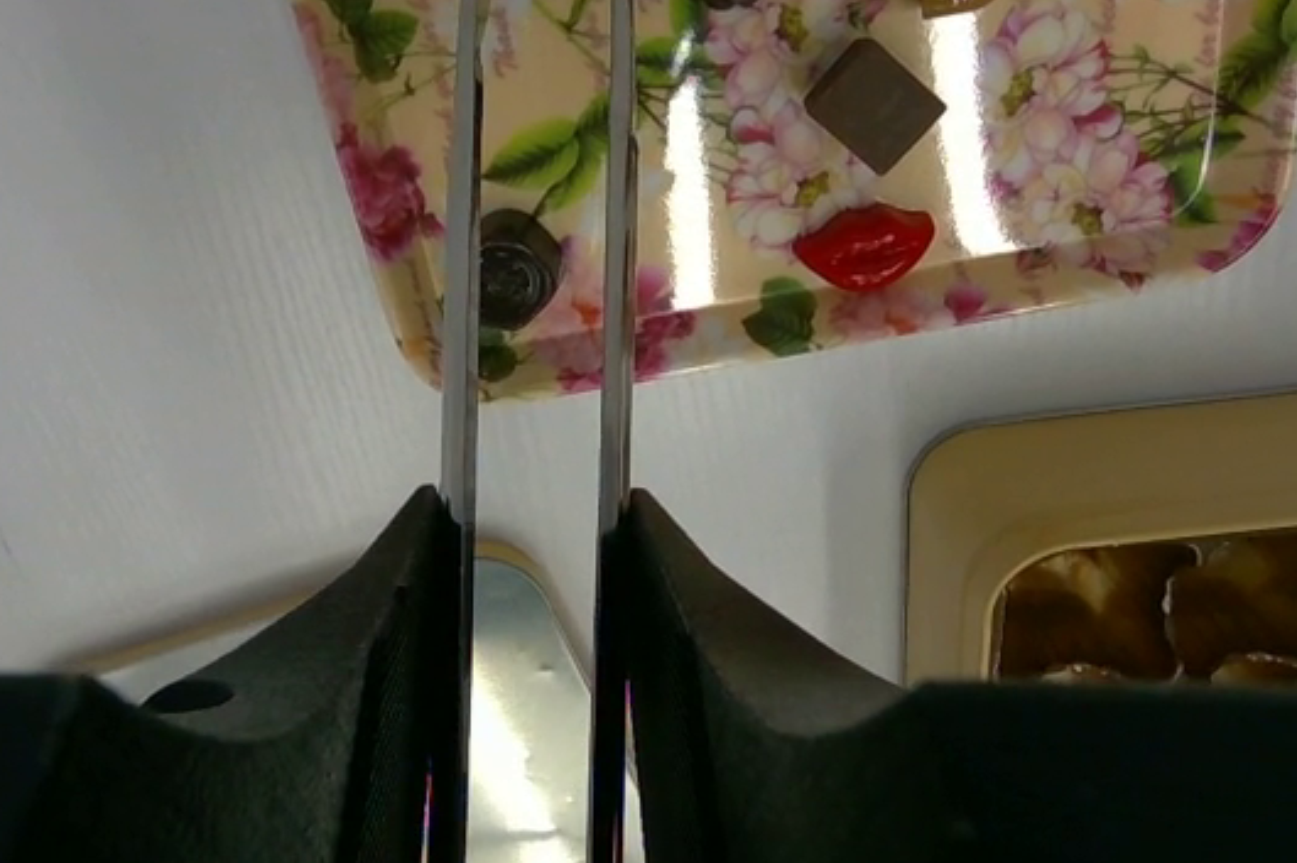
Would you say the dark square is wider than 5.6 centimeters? nope
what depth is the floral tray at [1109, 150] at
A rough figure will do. 23 centimeters
